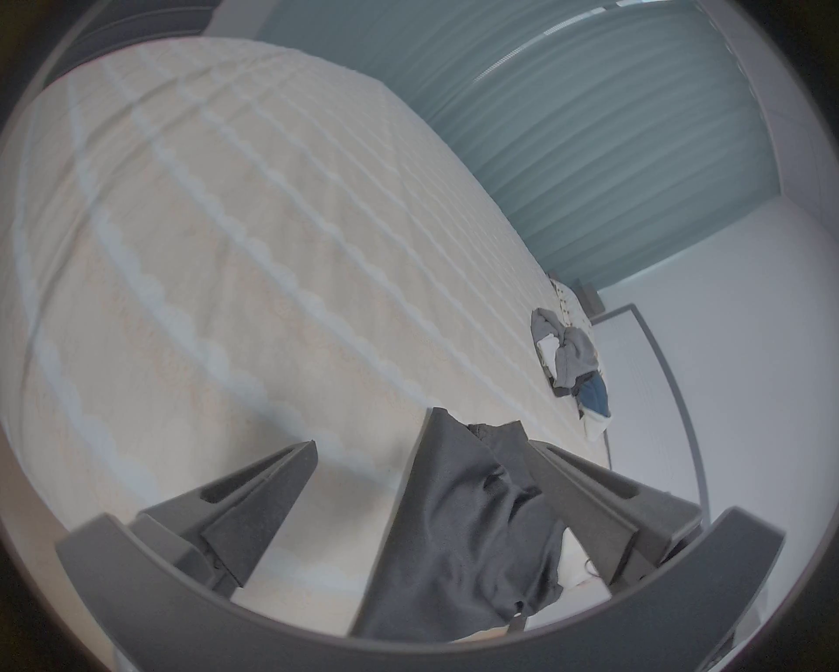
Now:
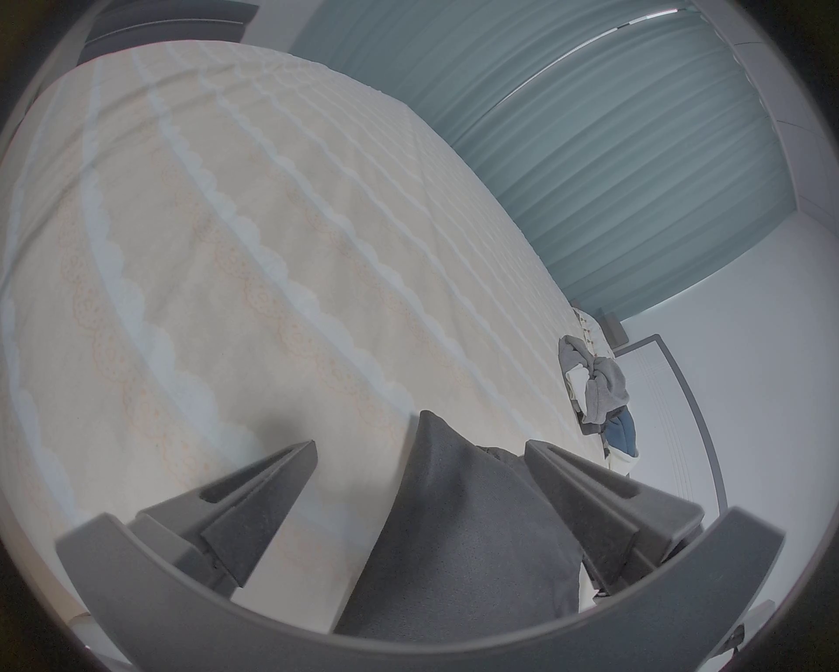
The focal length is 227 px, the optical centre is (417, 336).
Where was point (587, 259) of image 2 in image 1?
[564, 232]
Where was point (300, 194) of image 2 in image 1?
[295, 208]
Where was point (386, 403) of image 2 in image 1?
[381, 375]
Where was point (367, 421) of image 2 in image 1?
[369, 389]
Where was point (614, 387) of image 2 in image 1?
[582, 355]
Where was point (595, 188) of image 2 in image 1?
[573, 163]
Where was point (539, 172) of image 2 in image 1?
[517, 146]
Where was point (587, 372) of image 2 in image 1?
[558, 341]
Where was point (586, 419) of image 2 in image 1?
[557, 383]
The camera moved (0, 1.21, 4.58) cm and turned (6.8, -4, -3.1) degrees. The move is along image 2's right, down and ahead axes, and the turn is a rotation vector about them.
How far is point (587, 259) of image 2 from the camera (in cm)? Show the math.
Match in image 1: (564, 232)
Lens distortion: too large to triangulate
Depth ~ 122.7 cm
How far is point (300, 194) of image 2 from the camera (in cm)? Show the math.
Match in image 1: (295, 208)
Lens distortion: too large to triangulate
Depth ~ 15.0 cm
